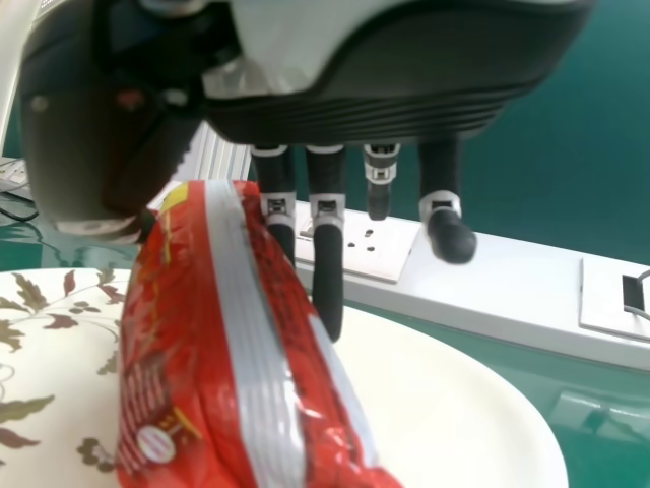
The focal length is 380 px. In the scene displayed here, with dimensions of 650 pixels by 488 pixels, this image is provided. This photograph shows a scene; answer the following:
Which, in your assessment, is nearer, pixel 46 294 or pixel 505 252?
pixel 46 294

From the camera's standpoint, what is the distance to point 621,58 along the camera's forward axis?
1.214ft

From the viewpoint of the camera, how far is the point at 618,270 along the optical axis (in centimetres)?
34.2

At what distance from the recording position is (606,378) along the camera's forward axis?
0.24 meters

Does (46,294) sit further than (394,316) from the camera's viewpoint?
No

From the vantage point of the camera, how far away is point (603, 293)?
0.33m

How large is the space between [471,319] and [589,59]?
1.158 ft

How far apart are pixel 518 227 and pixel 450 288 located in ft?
0.42

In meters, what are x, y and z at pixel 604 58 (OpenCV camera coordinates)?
(0.312, -0.224, 0.379)

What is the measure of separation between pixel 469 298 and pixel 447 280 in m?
0.03

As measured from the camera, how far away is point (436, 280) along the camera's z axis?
378mm

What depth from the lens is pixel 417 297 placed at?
0.36 m

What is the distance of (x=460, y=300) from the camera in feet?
1.16

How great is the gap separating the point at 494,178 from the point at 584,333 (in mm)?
213

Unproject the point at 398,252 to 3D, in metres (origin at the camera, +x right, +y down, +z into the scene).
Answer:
(0.049, 0.015, 0.409)

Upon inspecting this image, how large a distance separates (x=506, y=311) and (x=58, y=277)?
365 mm

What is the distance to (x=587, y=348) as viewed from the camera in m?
0.30

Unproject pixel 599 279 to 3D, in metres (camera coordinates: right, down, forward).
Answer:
(0.252, 0.042, 0.341)

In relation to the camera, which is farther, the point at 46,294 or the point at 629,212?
the point at 629,212

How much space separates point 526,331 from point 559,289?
0.207 ft

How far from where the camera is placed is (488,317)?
0.34m
